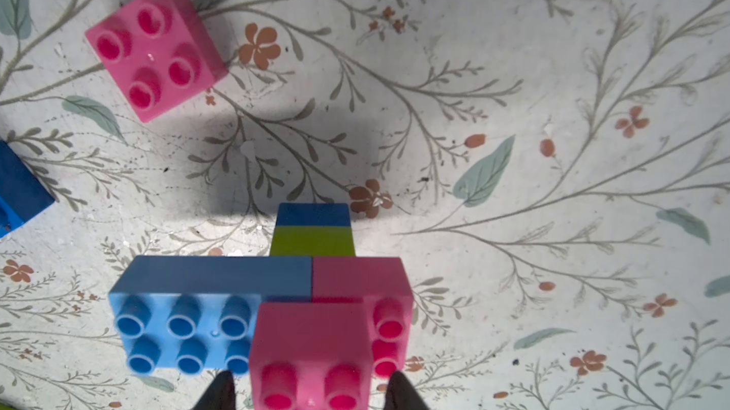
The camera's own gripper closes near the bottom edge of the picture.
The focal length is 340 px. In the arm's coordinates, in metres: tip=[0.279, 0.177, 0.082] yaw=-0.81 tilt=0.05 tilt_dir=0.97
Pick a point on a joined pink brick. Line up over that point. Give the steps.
Joined pink brick: at (365, 280)
Going straight down, the gripper lands at: (317, 389)
Gap right in the picture ≈ 0.014 m
Gap up in the picture ≈ 0.017 m
Picture right, in the arm's axes = (cos(yaw), sin(yaw)) = (cos(-0.81), sin(-0.81)) = (0.689, -0.724)
Picture up, in the arm's axes = (-sin(yaw), cos(yaw)) = (0.724, 0.689)
Move = gap right × picture right + gap up × picture up = 0.014 × (0.689, -0.724) + 0.017 × (0.724, 0.689) = (0.022, 0.002) m
Goal = tip + move = (0.279, 0.177) + (0.022, 0.002) = (0.301, 0.179) m
Distance to move = √(0.022² + 0.002²) = 0.022 m
Lined up before the move (within 0.02 m)? 0.022 ≥ 0.02, so no
